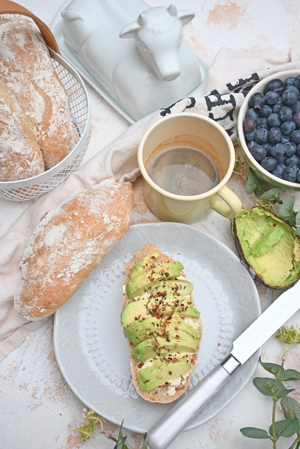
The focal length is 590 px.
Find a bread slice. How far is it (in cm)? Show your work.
Location: (136, 365)
Edge pixels: (145, 245), (169, 401)
Span in the image = √((169 - 145)² + (401 - 245)²) = 158 px
Actual span ≈ 15.1 cm
Depth = focal length × actual span / span in the image = 590 × 15.1 / 158 = 56.4 cm
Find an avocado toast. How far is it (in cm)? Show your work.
Location: (160, 325)
Edge pixels: (152, 244), (166, 402)
Span in the image = √((166 - 152)² + (402 - 244)²) = 159 px
Actual span ≈ 14.9 cm
Depth = focal length × actual span / span in the image = 590 × 14.9 / 159 = 55.3 cm
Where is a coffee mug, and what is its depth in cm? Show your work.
Location: (187, 168)
Edge pixels: (170, 115), (203, 217)
Span in the image = √((203 - 170)² + (217 - 115)²) = 107 px
Actual span ≈ 10.9 cm
Depth = focal length × actual span / span in the image = 590 × 10.9 / 107 = 60.1 cm
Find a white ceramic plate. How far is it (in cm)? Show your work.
Location: (107, 341)
Edge pixels: (70, 385), (240, 263)
Span in the image = √((240 - 70)² + (385 - 263)²) = 209 px
Actual span ≈ 21.4 cm
Depth = focal length × actual span / span in the image = 590 × 21.4 / 209 = 60.4 cm
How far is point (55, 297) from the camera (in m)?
0.57
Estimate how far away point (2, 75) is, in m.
0.58
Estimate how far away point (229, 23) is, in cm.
67.0
